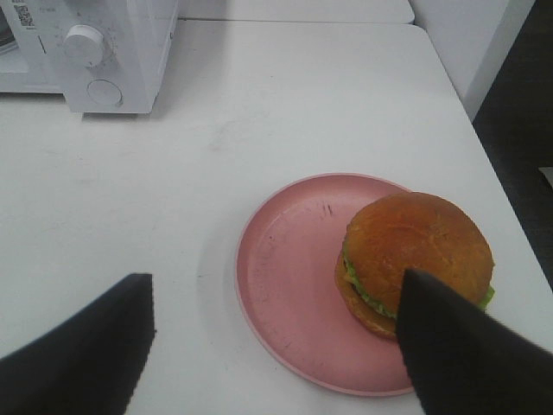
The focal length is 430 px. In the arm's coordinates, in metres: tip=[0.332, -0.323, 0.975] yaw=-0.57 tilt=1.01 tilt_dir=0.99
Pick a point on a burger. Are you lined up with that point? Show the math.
Burger: at (416, 252)
Where the gripper would land if lowered vertically: below the image
Offset right in the image ≈ 0.104 m
Offset up in the image ≈ 0.100 m
Image right, in the arm's axes = (cos(yaw), sin(yaw)) = (cos(-0.57), sin(-0.57)) = (0.842, -0.540)
Image up, in the arm's axes = (-sin(yaw), cos(yaw)) = (0.540, 0.842)
Move = offset right · image right + offset up · image up = 0.104 · (0.842, -0.540) + 0.100 · (0.540, 0.842) = (0.142, 0.028) m
New position = tip + move = (0.332, -0.323) + (0.142, 0.028) = (0.474, -0.295) m
Distance to move = √(0.142² + 0.028²) = 0.145 m
Lined up (within 0.02 m)? 0.145 ≥ 0.02, so no
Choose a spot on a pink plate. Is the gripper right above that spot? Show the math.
Pink plate: at (285, 285)
Where the gripper would land if lowered vertically: below the image
Offset right in the image ≈ 0.020 m
Offset up in the image ≈ 0.117 m
Image right, in the arm's axes = (cos(yaw), sin(yaw)) = (cos(-0.57), sin(-0.57)) = (0.842, -0.540)
Image up, in the arm's axes = (-sin(yaw), cos(yaw)) = (0.540, 0.842)
Move = offset right · image right + offset up · image up = 0.020 · (0.842, -0.540) + 0.117 · (0.540, 0.842) = (0.080, 0.088) m
New position = tip + move = (0.332, -0.323) + (0.080, 0.088) = (0.412, -0.235) m
Distance to move = √(0.080² + 0.088²) = 0.119 m
Lined up (within 0.02 m)? 0.119 ≥ 0.02, so no
